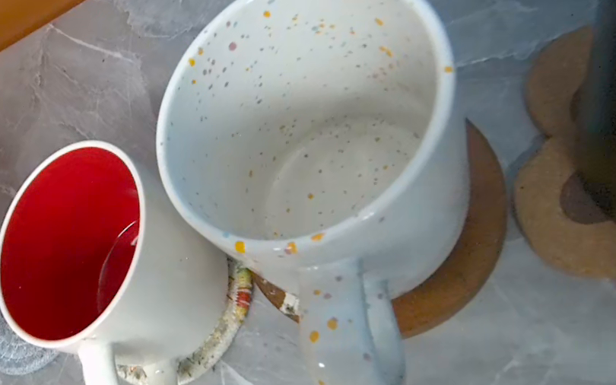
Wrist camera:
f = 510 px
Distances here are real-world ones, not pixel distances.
The distance separating the spot at (x=95, y=243) and the spot at (x=562, y=276) is roughly 20 centimeters.
The distance separating the spot at (x=440, y=54) and the spot at (x=581, y=261) is roughly 11 centimeters.
Of the spot at (x=440, y=54) and the spot at (x=17, y=4), the one with the larger depth is the spot at (x=17, y=4).
The image puts the spot at (x=562, y=276) at a depth of 23 centimeters.
Seen from the camera, the spot at (x=95, y=243) lies at a depth of 26 centimeters.
From the viewpoint of this photo, the spot at (x=537, y=86) is 25 centimeters away.
